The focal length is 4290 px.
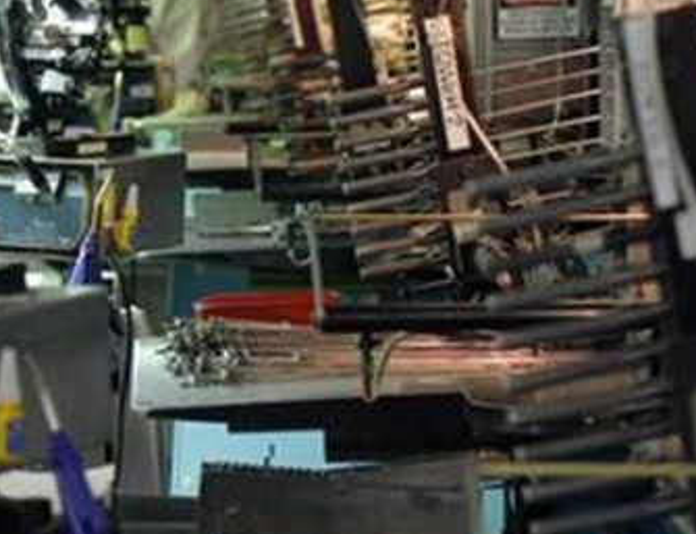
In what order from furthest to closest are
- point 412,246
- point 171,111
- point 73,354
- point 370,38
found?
point 171,111
point 370,38
point 412,246
point 73,354

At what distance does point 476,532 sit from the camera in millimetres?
3919

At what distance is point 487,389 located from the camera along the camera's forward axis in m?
6.05

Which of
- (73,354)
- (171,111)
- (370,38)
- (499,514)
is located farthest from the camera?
(171,111)

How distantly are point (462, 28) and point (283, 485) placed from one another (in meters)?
3.67

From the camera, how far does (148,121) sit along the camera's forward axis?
12.6 m

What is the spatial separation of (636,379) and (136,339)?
3.29 metres

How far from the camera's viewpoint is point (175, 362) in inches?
269

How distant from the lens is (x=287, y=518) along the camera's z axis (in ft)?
16.9

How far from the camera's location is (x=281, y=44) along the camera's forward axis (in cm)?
1300

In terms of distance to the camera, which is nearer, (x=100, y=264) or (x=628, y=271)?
(x=628, y=271)

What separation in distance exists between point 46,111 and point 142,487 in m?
2.83

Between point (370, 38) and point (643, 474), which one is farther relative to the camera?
point (370, 38)

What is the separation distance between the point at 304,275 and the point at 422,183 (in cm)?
111

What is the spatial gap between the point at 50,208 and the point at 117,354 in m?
2.43

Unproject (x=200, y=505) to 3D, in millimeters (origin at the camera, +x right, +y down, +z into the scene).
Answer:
(-178, 288, 5172)

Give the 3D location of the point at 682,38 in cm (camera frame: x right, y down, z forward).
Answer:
(30, -21, 391)

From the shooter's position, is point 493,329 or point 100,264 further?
point 100,264

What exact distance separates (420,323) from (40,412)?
224 cm

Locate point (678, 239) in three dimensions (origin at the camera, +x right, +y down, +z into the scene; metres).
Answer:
(0.30, -0.02, 3.88)

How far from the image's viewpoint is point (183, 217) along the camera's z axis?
981 cm

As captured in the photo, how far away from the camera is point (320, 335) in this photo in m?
7.00

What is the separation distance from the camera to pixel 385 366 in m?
6.60
